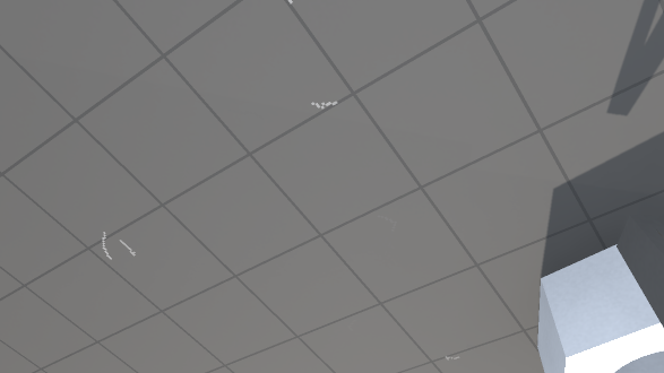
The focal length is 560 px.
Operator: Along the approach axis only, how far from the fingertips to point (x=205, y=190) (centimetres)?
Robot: 2.4 cm
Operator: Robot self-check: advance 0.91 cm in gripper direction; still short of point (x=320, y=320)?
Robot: yes
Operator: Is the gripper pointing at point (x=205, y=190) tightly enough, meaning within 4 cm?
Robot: yes
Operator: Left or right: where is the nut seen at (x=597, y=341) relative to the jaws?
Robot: right
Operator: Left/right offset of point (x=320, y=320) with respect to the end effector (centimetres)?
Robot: right 0.3 cm
